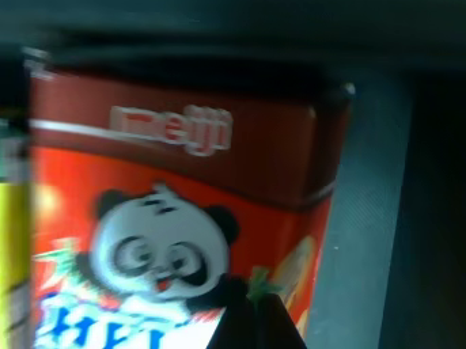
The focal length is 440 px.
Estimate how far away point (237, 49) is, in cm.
10.4
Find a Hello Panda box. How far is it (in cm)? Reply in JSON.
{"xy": [185, 171], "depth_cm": 8.9}
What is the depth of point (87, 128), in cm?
8.9
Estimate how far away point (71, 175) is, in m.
0.091
